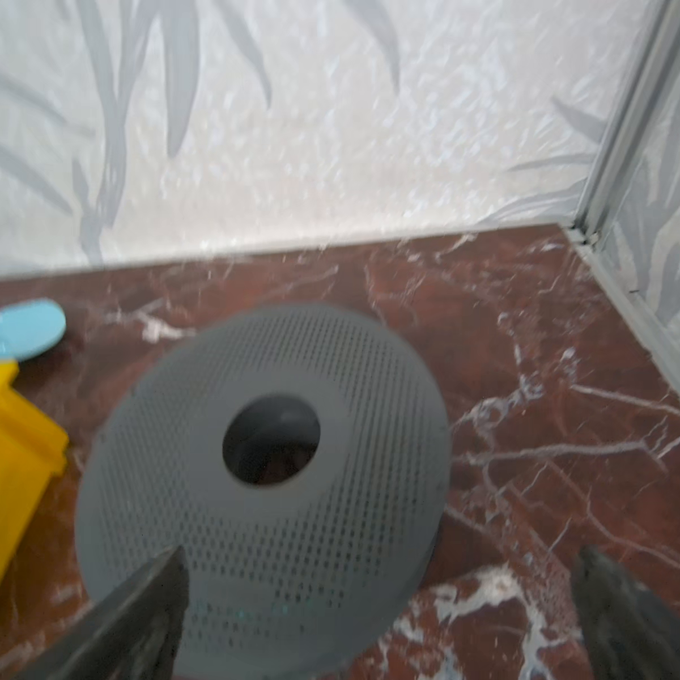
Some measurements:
(1) The grey perforated plastic spool seen at <311, 551> doesn't move. Which way, right or left, does the light blue shovel seen at <24, 329> need to travel in the image to reach it?
a. left
b. right
Solution: b
(2) Advancing 15cm: do the gripper fingertips pass the light blue shovel seen at <24, 329>?
a. No
b. Yes
Solution: a
(3) To place the light blue shovel seen at <24, 329> at the grey perforated plastic spool seen at <311, 551>, would a person move it down or up in the picture?
a. down
b. up
Solution: a
(4) To be at the light blue shovel seen at <24, 329>, must the grey perforated plastic spool seen at <311, 551> go farther from the camera or closer to it?
a. closer
b. farther
Solution: b
